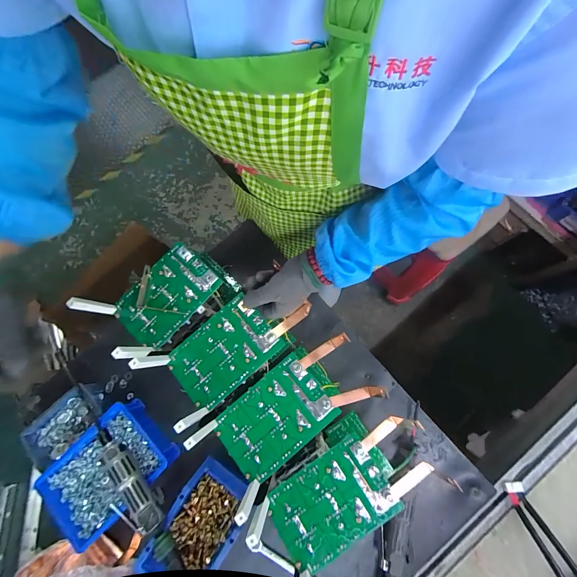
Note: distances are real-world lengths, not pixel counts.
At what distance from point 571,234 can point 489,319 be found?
47.8cm

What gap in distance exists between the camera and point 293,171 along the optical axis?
0.27 m

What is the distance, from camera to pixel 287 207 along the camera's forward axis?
17.54 inches

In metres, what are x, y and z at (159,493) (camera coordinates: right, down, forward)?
(-0.205, 0.326, 0.449)

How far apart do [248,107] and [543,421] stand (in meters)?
0.74

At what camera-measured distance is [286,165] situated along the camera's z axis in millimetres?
253

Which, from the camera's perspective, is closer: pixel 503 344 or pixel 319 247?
pixel 319 247

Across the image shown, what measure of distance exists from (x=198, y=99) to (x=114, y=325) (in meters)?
1.23

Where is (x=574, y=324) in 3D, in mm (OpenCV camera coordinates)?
(1109, 139, 1094)

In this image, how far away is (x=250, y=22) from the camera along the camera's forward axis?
159mm

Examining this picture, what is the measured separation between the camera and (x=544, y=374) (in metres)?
1.11

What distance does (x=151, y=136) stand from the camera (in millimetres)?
1536

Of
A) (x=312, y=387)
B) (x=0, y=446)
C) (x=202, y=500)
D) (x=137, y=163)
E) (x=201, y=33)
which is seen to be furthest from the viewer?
(x=137, y=163)

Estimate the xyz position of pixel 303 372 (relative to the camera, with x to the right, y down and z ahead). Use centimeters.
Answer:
(2.3, 12.7, 43.0)

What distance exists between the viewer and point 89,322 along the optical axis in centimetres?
108.5

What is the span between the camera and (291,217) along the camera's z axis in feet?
1.49

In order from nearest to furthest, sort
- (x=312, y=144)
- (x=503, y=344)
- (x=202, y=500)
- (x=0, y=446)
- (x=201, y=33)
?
(x=201, y=33), (x=312, y=144), (x=202, y=500), (x=0, y=446), (x=503, y=344)

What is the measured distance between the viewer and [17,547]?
1.684ft

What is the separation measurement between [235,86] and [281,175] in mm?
116

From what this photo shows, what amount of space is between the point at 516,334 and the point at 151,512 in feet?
4.70

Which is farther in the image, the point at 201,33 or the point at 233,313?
the point at 233,313

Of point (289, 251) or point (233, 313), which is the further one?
point (289, 251)

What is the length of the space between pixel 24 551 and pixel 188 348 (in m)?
0.50
